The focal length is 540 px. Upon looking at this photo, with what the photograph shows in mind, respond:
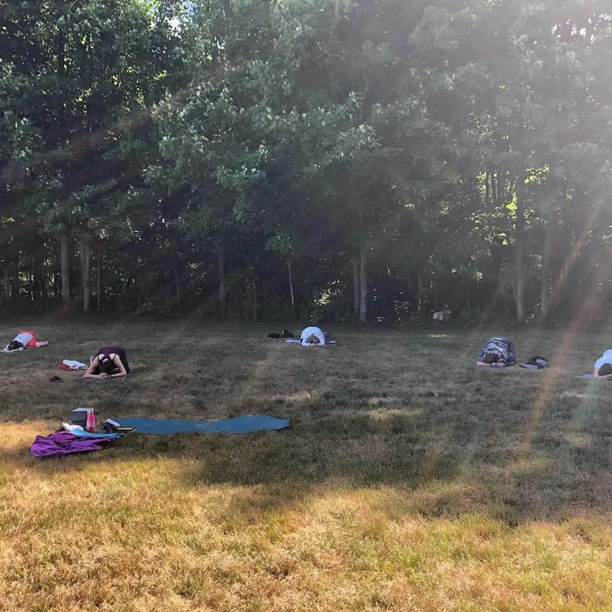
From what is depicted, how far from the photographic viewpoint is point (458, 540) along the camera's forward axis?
315cm

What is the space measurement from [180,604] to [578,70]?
15.7 m

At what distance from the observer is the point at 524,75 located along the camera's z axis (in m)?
14.5

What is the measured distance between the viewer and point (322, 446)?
4.99m

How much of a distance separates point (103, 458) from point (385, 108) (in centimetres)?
1317

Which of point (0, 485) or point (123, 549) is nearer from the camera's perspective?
point (123, 549)

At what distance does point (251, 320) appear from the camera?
19.7 m

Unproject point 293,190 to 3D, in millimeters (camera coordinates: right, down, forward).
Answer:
(-413, -3797, 17922)

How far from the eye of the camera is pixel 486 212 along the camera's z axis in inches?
696

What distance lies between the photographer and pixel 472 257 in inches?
679

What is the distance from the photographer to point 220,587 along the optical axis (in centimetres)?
274

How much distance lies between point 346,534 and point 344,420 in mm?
2696

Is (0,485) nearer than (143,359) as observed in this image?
Yes

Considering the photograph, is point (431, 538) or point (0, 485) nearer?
point (431, 538)

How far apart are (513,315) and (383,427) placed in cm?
1423

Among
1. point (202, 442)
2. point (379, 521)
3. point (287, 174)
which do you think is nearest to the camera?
point (379, 521)

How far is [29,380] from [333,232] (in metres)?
12.5

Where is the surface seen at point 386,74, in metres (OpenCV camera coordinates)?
(2.34, -6.71, 15.81)

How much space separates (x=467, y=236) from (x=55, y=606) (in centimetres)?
1626

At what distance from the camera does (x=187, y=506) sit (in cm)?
362

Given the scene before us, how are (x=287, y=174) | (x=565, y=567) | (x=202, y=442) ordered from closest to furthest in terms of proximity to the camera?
(x=565, y=567) → (x=202, y=442) → (x=287, y=174)

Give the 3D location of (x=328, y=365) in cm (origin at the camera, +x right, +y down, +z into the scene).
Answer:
(41, 108, 982)

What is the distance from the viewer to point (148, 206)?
20297mm
